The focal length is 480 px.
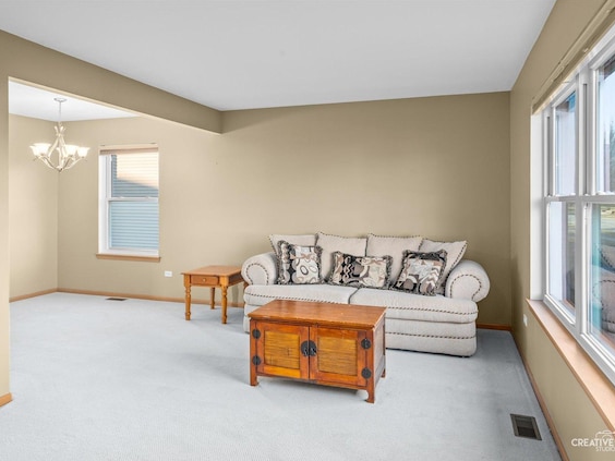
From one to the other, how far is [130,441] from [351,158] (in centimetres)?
409

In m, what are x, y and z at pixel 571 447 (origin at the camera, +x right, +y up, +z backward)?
(1.29, -1.06, -2.33)

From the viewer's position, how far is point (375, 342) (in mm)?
3326

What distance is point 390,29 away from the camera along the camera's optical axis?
342 cm

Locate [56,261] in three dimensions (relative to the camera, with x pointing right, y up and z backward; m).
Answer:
(-3.86, -0.47, -7.31)

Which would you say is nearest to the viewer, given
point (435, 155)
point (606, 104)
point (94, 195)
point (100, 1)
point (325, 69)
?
point (606, 104)

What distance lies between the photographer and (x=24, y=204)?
6868 mm

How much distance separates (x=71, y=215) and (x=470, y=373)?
6146 mm

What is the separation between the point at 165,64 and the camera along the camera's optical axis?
424 cm

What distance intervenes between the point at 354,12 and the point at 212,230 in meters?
4.04

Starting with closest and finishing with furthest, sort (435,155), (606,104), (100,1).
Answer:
1. (606,104)
2. (100,1)
3. (435,155)

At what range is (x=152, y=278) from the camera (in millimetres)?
6798

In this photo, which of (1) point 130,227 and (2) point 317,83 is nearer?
(2) point 317,83

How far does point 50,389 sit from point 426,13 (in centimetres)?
372

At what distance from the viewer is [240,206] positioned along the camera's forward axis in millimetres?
6383

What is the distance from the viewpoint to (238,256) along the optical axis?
6402 millimetres

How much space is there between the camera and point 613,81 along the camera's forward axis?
2175 mm

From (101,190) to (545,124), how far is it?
6.04 metres

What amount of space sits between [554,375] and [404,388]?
1110 mm

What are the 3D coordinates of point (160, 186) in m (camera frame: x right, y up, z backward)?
(-2.08, 0.62, -6.76)

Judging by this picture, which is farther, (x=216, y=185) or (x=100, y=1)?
(x=216, y=185)

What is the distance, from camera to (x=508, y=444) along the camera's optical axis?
269cm
